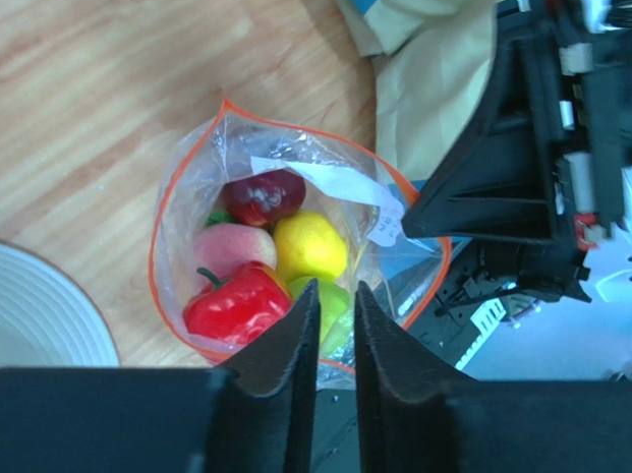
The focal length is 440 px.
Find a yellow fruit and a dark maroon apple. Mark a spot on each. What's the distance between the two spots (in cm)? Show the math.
Yellow fruit: pixel (307, 241), depth ≈ 36.0 cm
Dark maroon apple: pixel (266, 195), depth ≈ 33.3 cm
Difference in the image plane ≈ 4.6 cm
Depth difference = 36.0 - 33.3 = 2.7 cm
Straight-line distance = √(difference in the image plane² + depth difference²) = √(4.6² + 2.7²) = 5.3 cm
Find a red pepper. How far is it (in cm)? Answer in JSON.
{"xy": [238, 305], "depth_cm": 27.6}
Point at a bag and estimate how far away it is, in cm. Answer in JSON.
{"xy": [344, 172], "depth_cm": 25.6}
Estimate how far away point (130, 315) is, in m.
0.38
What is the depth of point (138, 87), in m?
0.37
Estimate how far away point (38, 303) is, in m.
0.33
